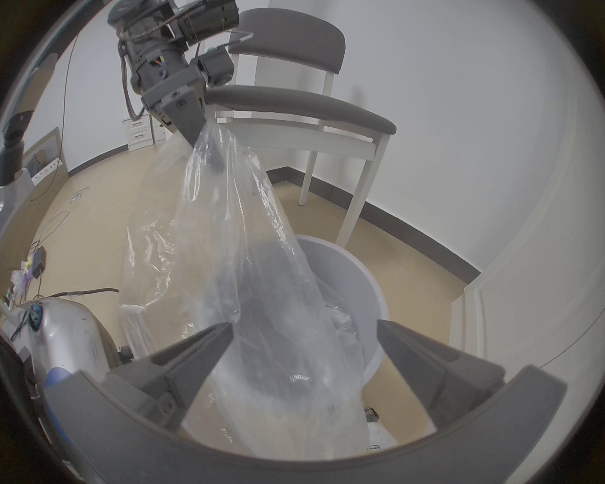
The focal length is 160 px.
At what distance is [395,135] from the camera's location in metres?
0.53

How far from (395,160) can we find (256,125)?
61.2 cm

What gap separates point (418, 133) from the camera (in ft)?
1.54

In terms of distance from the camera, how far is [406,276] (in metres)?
0.56

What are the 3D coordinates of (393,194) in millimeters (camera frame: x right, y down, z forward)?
(408, -218, 659)

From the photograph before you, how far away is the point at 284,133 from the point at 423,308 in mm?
651

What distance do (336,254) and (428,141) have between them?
62.8 cm

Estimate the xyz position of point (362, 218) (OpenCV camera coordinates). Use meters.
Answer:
(0.311, -0.126, 0.807)

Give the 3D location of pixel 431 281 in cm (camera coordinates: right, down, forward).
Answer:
(53.9, 16.1, 56.2)

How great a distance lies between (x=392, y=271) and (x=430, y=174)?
16.70 inches

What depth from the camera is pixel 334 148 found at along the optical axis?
11.18 inches

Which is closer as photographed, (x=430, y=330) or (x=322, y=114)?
(x=322, y=114)

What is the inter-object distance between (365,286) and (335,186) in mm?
697

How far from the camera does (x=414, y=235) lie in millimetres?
672

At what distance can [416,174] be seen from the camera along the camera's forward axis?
555 millimetres

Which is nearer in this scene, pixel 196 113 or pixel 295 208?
pixel 196 113

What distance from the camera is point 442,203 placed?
21.13 inches

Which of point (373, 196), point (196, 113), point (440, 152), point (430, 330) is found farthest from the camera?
point (373, 196)

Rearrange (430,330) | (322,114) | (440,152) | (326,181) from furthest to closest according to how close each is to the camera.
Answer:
1. (326,181)
2. (440,152)
3. (430,330)
4. (322,114)

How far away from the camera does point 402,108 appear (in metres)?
0.46

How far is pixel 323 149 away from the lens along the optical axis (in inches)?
10.96

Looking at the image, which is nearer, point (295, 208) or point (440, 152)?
point (440, 152)

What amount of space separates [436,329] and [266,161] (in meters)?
1.04
